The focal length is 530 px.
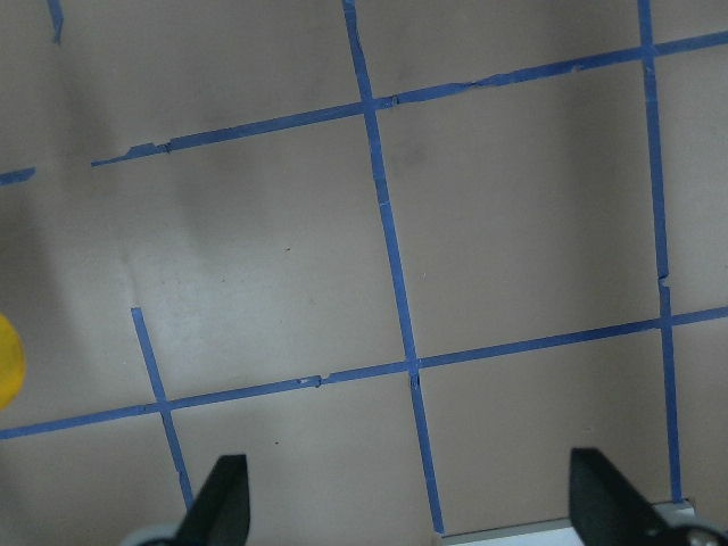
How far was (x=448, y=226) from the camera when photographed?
0.479m

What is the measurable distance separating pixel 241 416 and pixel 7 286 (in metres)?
0.254

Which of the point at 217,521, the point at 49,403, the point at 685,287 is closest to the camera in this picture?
the point at 217,521

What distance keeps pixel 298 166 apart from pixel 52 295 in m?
0.265

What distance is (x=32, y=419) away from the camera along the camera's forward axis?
52.9 cm

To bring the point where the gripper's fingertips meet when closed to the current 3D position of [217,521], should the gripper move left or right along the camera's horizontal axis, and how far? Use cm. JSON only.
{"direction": "left", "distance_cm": 4.5}

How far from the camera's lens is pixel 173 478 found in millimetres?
541

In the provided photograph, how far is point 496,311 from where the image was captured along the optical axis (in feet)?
1.627

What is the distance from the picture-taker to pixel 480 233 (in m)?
0.480

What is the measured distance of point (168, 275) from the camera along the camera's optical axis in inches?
19.46

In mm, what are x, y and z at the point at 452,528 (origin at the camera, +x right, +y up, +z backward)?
(89, -265, -549)

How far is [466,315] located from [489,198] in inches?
4.36

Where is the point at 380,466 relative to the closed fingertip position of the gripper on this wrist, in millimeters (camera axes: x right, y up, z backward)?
(2, -138, -374)

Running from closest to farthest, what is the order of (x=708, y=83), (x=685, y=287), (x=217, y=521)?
(x=217, y=521)
(x=708, y=83)
(x=685, y=287)

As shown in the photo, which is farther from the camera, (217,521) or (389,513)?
(389,513)

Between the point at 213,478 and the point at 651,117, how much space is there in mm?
469

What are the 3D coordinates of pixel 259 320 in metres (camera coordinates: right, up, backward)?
(-0.101, -0.045, -0.502)

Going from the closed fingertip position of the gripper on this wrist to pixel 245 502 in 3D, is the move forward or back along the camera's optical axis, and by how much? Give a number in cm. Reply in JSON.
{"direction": "back", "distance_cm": 1.8}

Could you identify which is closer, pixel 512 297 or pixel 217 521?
pixel 217 521

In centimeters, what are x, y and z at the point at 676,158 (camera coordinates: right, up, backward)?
(27.2, 10.0, -46.3)

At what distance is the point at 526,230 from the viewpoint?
47.9 centimetres

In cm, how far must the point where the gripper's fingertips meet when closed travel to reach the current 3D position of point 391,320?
34.0

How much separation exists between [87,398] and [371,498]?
0.302 m

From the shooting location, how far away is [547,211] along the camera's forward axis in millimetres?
475

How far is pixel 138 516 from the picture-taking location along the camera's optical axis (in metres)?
0.552

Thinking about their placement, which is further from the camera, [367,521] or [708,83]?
[367,521]

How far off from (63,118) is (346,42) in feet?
0.846
